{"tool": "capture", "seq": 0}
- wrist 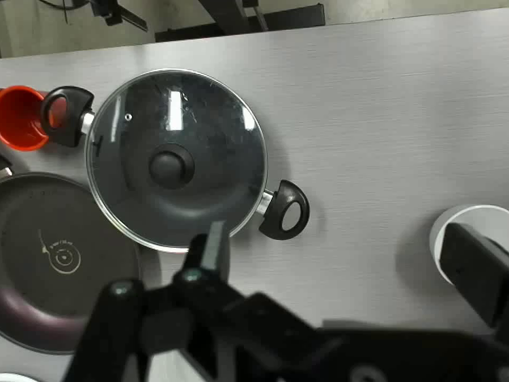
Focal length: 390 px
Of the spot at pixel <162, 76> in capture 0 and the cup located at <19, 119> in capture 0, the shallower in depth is the spot at pixel <162, 76> in capture 0.
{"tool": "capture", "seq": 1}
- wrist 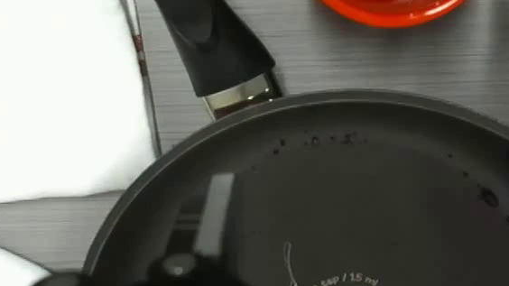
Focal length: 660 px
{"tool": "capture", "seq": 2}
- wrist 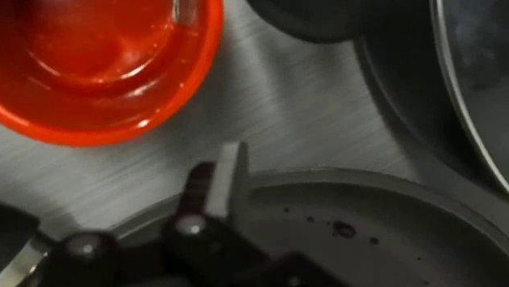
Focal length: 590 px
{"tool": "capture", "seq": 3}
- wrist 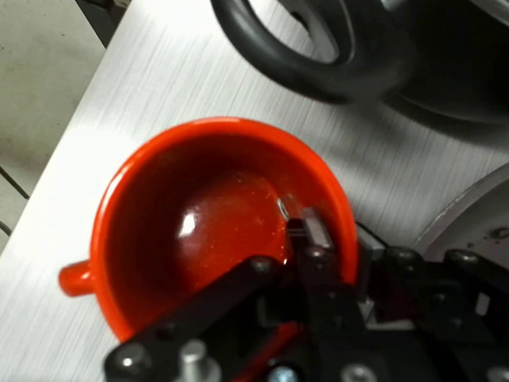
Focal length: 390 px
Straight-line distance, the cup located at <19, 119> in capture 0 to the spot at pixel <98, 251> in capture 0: twenty-four centimetres.
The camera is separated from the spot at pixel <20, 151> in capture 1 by forty centimetres.
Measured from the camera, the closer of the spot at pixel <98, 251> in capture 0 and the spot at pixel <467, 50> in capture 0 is the spot at pixel <467, 50> in capture 0.
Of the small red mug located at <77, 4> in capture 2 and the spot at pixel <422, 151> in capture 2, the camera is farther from the spot at pixel <422, 151> in capture 2.
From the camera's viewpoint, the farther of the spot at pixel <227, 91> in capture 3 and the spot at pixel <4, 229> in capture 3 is the spot at pixel <4, 229> in capture 3.
